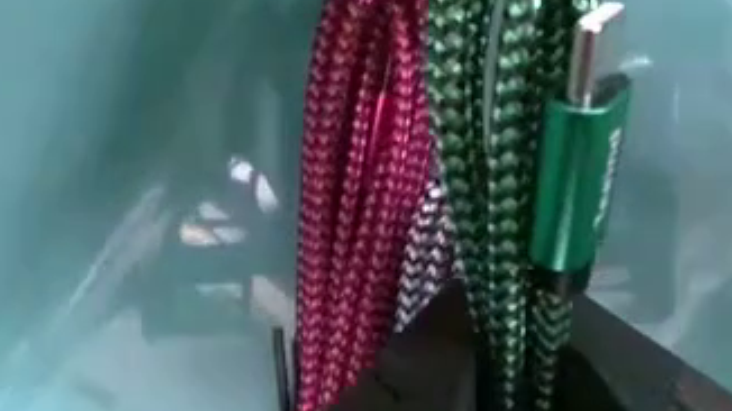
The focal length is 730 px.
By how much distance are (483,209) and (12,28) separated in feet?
0.182

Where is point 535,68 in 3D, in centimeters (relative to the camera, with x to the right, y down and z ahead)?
(1.8, -1.4, 7.5)

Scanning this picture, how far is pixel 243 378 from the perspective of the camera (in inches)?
5.31

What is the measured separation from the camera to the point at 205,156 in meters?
0.129

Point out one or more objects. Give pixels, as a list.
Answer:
- green braided cable (501,113)
- magenta cable (358,160)

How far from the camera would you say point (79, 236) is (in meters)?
0.132

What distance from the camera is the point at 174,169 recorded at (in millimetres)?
130

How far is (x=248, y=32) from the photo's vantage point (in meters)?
0.126

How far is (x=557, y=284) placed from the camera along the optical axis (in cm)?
8.0

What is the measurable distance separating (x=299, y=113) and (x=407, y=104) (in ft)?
0.085

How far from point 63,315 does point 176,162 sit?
0.111ft

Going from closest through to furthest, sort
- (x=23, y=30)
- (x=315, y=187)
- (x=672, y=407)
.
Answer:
(x=672, y=407) → (x=23, y=30) → (x=315, y=187)

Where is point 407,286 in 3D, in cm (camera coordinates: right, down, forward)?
(0.7, 1.2, 10.9)

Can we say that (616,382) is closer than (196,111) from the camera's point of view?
Yes

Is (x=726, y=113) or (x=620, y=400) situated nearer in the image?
(x=620, y=400)

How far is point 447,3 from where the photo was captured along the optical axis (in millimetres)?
78

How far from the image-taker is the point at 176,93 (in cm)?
12.7

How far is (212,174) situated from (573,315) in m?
0.070
